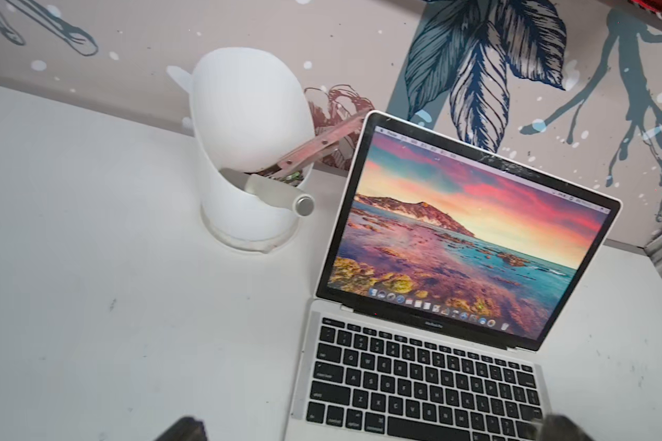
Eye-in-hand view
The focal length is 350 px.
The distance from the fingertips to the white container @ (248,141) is 35.5 cm.
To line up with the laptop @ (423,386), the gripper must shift right.
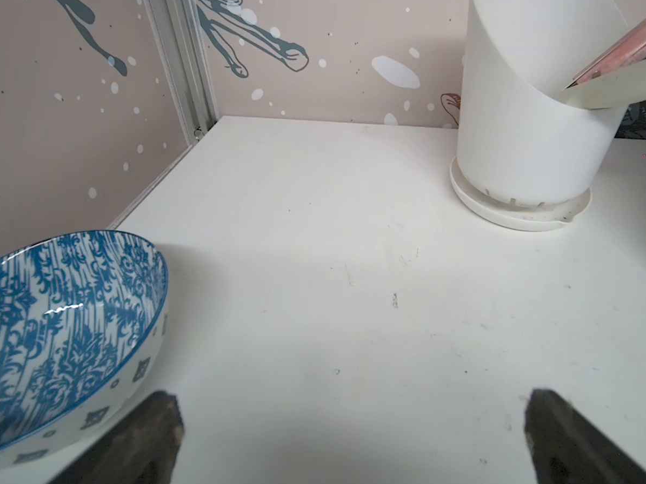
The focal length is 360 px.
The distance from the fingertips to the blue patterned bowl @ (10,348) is 21.8 cm.
